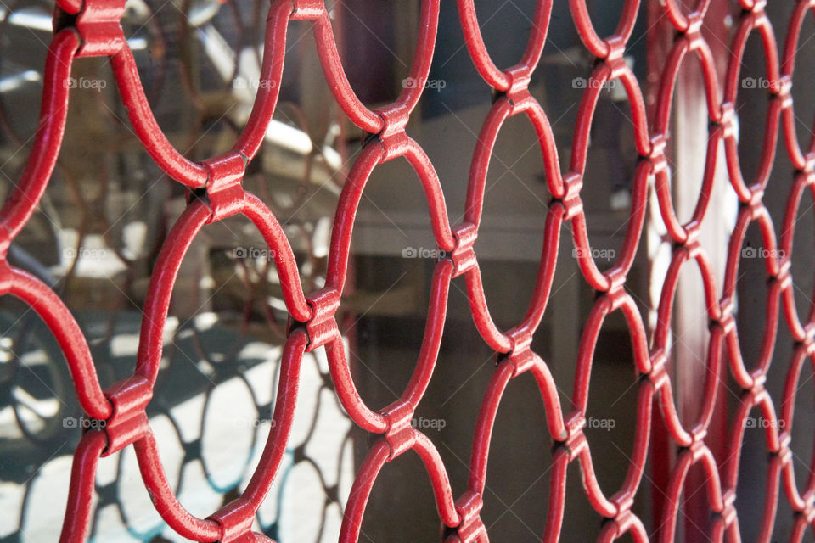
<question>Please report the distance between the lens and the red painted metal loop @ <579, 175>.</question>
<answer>60.7 centimeters</answer>
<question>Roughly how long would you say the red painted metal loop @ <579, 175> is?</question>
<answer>11.8 centimeters</answer>
